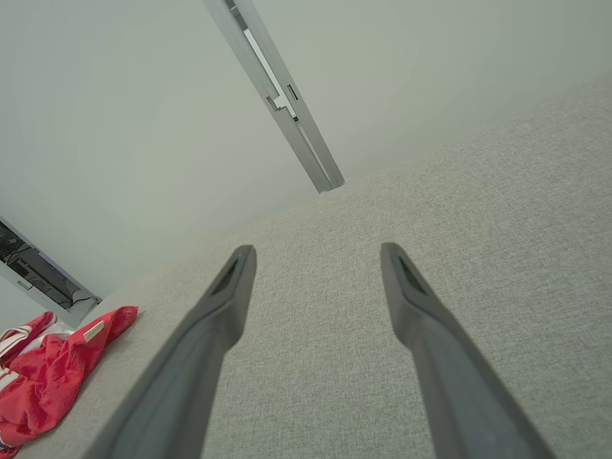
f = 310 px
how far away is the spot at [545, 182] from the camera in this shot 267 millimetres
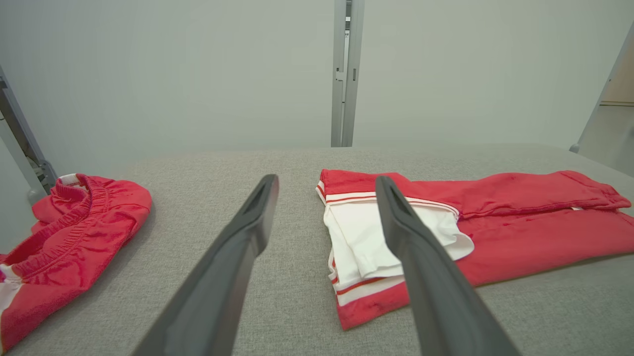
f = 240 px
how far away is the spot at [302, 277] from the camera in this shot 238 millimetres
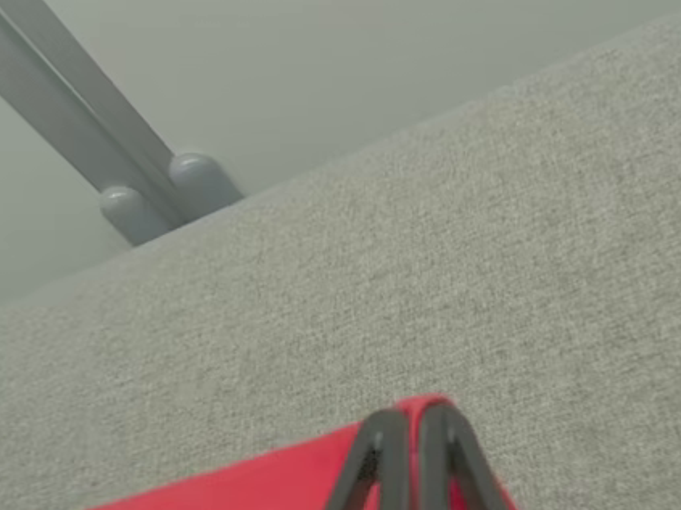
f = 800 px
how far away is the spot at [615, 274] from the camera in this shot 211 millimetres
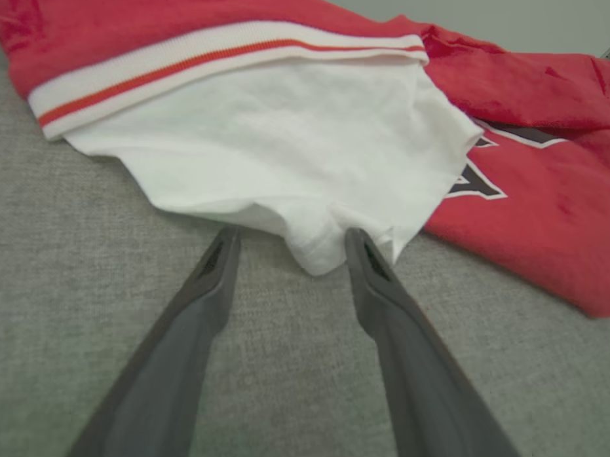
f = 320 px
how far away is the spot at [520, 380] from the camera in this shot 118 millimetres
